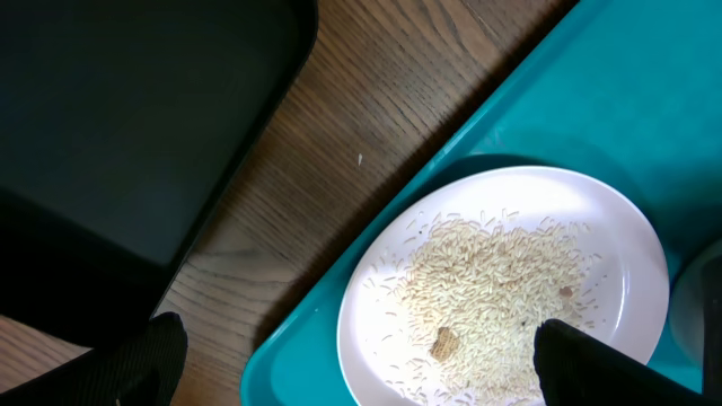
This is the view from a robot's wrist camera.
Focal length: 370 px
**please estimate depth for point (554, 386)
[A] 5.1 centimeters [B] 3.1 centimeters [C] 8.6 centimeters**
[C] 8.6 centimeters

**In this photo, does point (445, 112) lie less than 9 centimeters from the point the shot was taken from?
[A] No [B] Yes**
[A] No

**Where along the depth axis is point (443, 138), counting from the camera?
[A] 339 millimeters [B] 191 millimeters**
[B] 191 millimeters

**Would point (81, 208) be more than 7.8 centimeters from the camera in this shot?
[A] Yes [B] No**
[A] Yes

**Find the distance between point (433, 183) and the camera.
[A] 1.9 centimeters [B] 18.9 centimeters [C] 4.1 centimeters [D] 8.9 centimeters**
[B] 18.9 centimeters

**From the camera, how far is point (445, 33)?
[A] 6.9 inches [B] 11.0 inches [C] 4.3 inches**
[A] 6.9 inches

